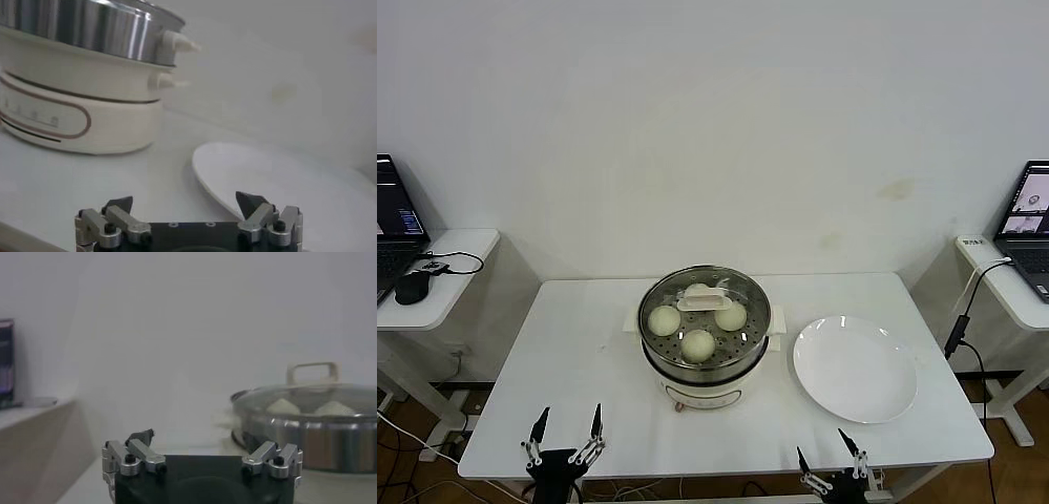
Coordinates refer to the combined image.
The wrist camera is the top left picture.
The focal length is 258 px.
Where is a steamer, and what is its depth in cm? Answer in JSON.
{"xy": [79, 69], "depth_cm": 32.4}
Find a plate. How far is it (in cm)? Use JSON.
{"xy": [289, 194], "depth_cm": 42.2}
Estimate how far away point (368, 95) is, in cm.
64.7
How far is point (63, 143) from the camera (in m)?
0.357
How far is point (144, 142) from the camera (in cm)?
43.6
